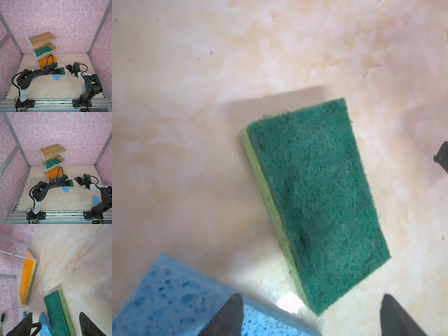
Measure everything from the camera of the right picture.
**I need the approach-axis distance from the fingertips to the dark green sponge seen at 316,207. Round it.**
0.05m

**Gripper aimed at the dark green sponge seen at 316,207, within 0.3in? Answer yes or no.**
No

